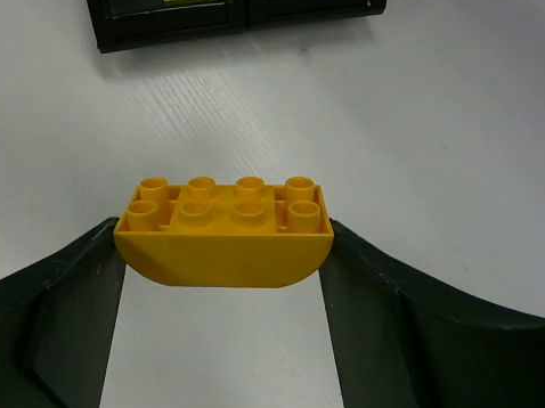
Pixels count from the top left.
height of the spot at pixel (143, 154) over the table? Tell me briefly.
Measured up from the table, the spot at pixel (143, 154) is at 0 cm.
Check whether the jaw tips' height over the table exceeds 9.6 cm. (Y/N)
Y.
